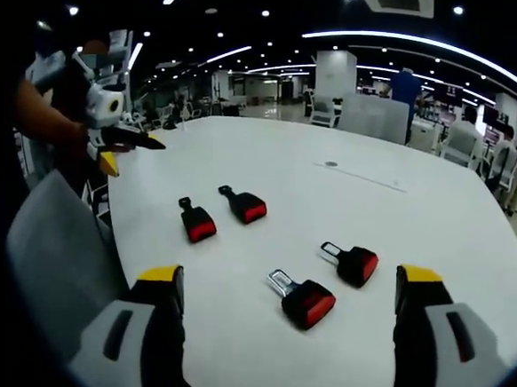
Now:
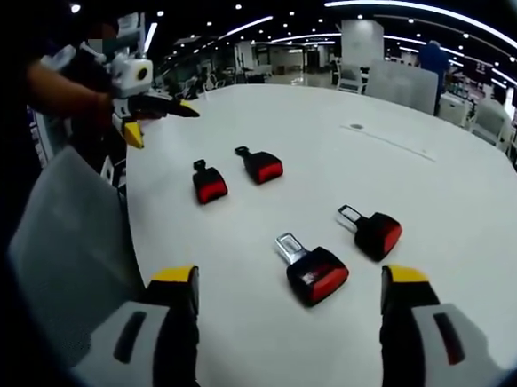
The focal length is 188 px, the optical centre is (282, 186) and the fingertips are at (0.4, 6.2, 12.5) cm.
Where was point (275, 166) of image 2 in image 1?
[260, 208]
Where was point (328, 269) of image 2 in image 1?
[318, 298]
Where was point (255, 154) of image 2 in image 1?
[239, 195]
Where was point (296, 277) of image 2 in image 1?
[290, 307]
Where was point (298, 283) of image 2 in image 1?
[292, 312]
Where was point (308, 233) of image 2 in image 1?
[296, 269]
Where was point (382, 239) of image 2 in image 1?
[361, 269]
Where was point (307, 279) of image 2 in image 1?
[301, 308]
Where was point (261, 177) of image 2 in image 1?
[247, 218]
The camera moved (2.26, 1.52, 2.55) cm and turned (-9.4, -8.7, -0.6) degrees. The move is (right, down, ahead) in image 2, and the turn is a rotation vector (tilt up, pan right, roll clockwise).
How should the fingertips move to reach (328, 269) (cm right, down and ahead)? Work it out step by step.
Same point in image 1: (318, 298)
Lens distortion: significant, but it mostly cancels in the depth
Corrected for the turn = (318, 298) rotated by (9.4, 8.7, 0.6) degrees = (344, 263)
Shift in x = 344 - 328 = 16 px
Pixels from centre = 344 - 282 = 62 px
Depth = (focal length * move right - pixels from centre * move ahead) / shift = (188 * 2.26 - 62 * 2.55) / 16 = (424.88 - 158.1) / 16 = 266.78 / 16 = 16.7 cm
Right of the camera ≈ 4.5 cm
Down from the camera ≈ 8.1 cm
From the fingertips = (right, down, depth) - fingertips = (4.5, 8.1, 16.7) - (0.4, 6.2, 12.5) = (4.1, 1.9, 4.2) cm
Between the fingers? no
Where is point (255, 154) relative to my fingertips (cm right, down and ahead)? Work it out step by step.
Same point in image 1: (239, 195)
Lens distortion: small
Corrected for the turn = (239, 195) rotated by (9.4, 8.7, 0.6) degrees = (268, 164)
Shift in x = 268 - 255 = 13 px
Pixels from centre = 268 - 282 = -14 px
Depth = (focal length * move right - pixels from centre * move ahead) / shift = (188 * 2.26 - (-14) * 2.55) / 13 = (424.88 - (-35.7)) / 13 = 460.58 / 13 = 35.4 cm
Right of the camera = (x - centre x) * depth / focal length = (255 - 282) * 35.4 / 188 = -5.1 cm
Down from the camera = (y - centre y) * depth / focal length = (154 - 186) * 35.4 / 188 = -6.0 cm
From the fingertips = (right, down, depth) - fingertips = (-5.1, -6.0, 35.4) - (0.4, 6.2, 12.5) = (-5.5, -12.2, 22.9) cm
Between the fingers? no
